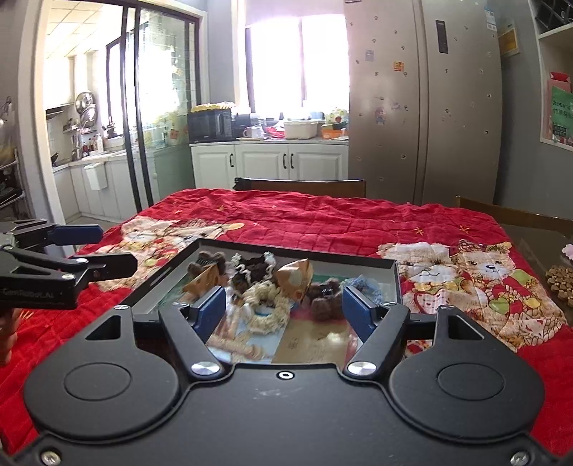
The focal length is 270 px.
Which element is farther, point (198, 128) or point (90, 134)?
point (90, 134)

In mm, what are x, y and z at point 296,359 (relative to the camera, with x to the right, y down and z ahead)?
(12, 137, 250)

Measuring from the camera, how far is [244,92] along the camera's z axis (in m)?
2.266

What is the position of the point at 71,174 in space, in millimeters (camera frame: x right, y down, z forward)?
(-2930, -708, 2741)

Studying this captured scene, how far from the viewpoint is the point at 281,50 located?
2.044 meters

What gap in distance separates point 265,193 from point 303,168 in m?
1.223

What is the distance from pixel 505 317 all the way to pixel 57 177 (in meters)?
4.142

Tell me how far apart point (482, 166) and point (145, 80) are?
2441 millimetres

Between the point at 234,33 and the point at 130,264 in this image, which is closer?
the point at 130,264

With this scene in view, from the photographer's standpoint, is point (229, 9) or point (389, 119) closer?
point (389, 119)

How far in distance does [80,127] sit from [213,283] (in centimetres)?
408.1

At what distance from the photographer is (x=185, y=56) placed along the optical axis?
6.651 ft

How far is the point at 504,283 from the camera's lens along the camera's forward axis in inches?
12.48

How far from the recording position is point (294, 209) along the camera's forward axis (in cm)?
63.9

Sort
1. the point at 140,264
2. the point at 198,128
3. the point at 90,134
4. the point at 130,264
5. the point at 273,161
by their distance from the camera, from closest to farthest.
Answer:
the point at 130,264, the point at 140,264, the point at 273,161, the point at 198,128, the point at 90,134

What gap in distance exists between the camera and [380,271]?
0.357 metres

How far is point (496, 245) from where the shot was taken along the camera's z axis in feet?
1.347

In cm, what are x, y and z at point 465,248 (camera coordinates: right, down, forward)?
(34.3, 4.3, 42.5)

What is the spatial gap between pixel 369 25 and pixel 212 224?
1338 millimetres

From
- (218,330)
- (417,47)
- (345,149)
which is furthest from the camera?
(345,149)

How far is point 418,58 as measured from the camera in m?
1.076

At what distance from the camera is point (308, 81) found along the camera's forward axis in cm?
207.9

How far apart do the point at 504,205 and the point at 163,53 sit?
2.789m
